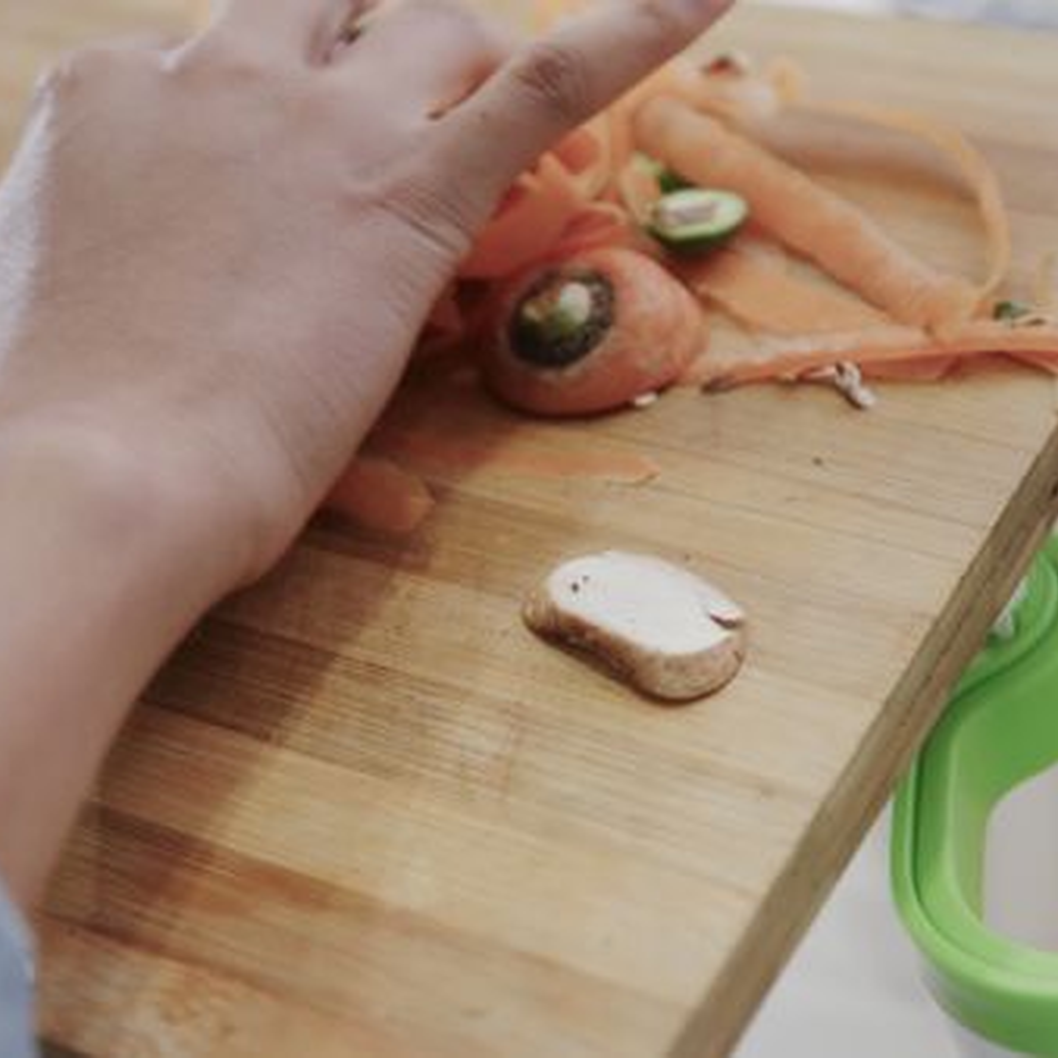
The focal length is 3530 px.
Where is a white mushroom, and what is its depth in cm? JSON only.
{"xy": [643, 621], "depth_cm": 60.5}
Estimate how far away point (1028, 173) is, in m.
0.706
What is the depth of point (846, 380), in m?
0.657
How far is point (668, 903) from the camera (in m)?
0.572
